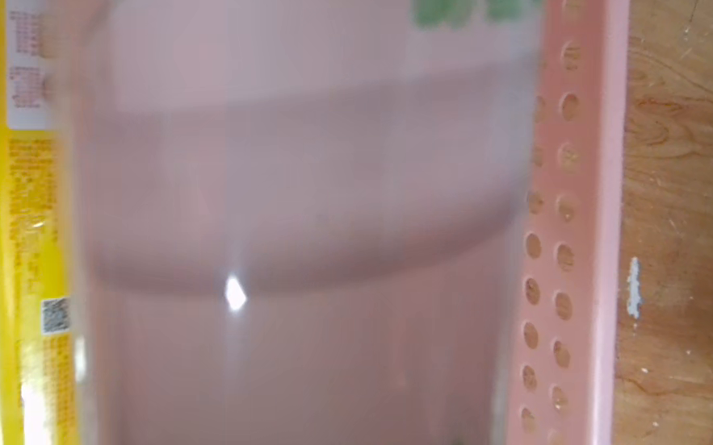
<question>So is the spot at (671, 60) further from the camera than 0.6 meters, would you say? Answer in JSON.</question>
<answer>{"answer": false}</answer>
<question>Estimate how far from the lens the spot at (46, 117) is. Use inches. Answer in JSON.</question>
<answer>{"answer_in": 6.1}</answer>
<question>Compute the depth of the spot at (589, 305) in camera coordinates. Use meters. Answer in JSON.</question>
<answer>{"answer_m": 0.189}</answer>
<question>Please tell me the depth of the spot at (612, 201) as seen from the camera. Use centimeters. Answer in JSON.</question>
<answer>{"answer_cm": 18.2}</answer>
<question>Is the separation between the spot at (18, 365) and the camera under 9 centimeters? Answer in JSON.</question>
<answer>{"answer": false}</answer>
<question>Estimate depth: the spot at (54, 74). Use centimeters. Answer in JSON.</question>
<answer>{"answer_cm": 15.3}</answer>
